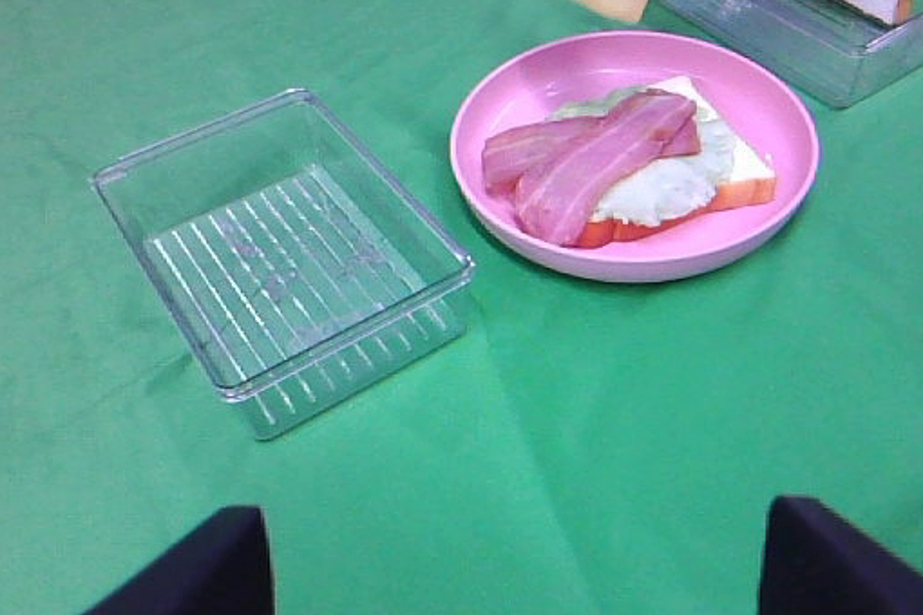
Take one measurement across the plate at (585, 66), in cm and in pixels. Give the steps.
True size: about 20.7 cm
Opposite edges: (451, 156), (818, 156)
Size in pixels = 818 - 451 = 367 px
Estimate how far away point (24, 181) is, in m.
0.564
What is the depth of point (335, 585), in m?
0.379
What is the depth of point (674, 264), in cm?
46.1
